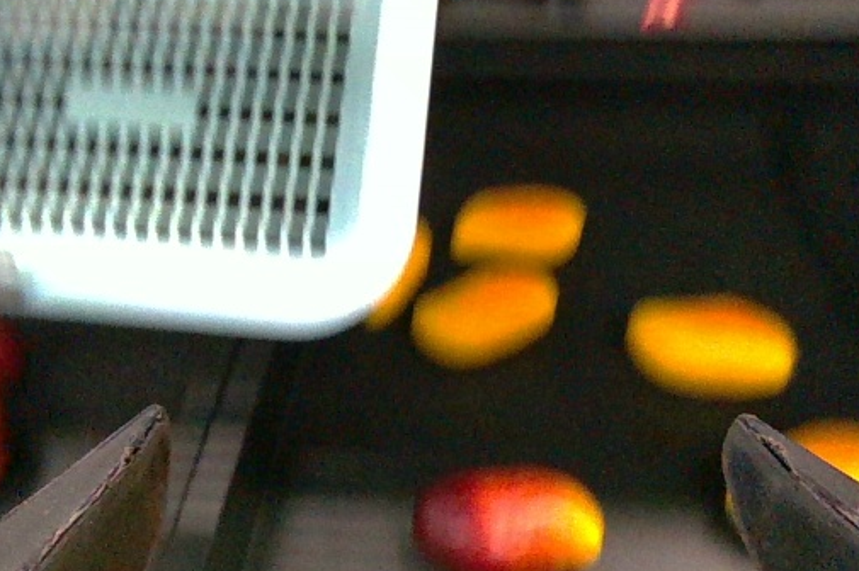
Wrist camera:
Give me the side offset to the red mango at (511,522), measured from the fingertips. Report lengths in cm. Tell me briefly.
Answer: Probably 6.5 centimeters right.
Along the gripper's forward direction, how far do the fingertips have left to the red mango at (511,522)? Report lengths in cm. Tell me briefly.
Answer: Estimated 21.2 centimeters.
What's the image-vertical offset of the red mango at (511,522) from the gripper's line in the wrist camera? Report lengths in cm. Tell me briefly.
Answer: Around 26.6 centimeters down, I think.
